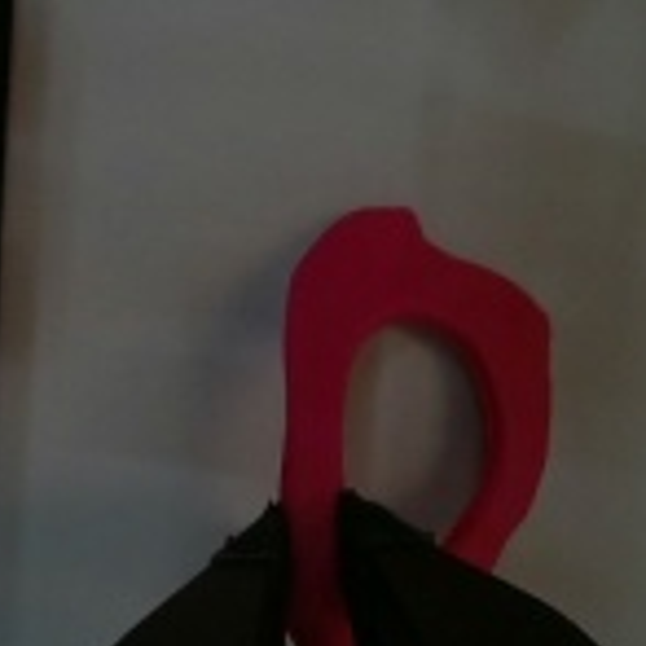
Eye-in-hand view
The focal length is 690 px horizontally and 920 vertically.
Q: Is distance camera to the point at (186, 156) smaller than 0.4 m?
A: yes
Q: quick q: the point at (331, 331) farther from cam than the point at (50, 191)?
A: no
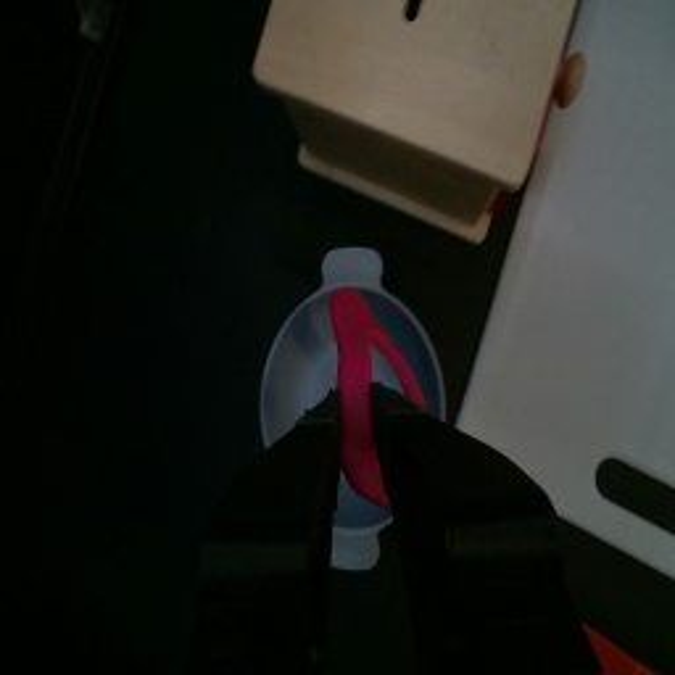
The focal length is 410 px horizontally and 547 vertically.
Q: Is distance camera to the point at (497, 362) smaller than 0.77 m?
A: yes
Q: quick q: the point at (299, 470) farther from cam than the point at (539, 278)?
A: no
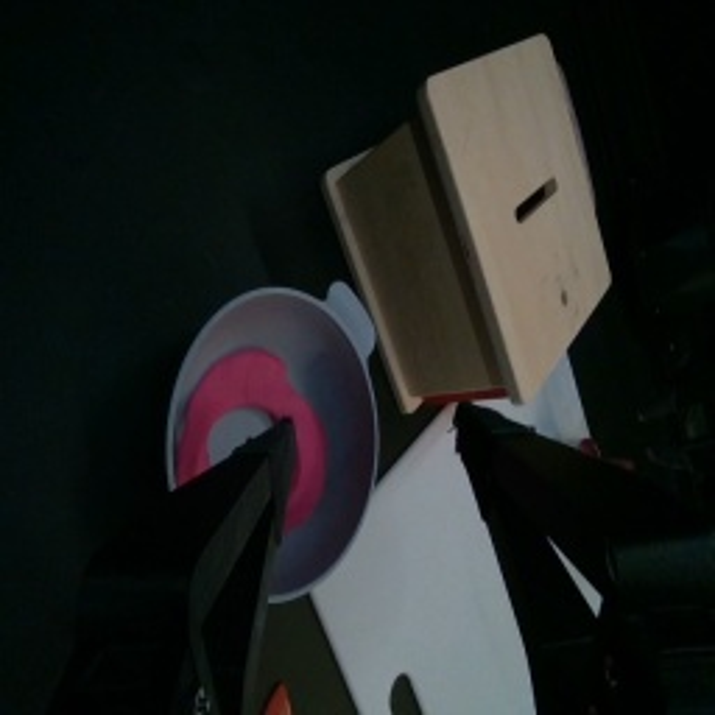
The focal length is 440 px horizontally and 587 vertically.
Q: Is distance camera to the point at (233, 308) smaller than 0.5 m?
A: yes
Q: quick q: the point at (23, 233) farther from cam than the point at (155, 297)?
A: no
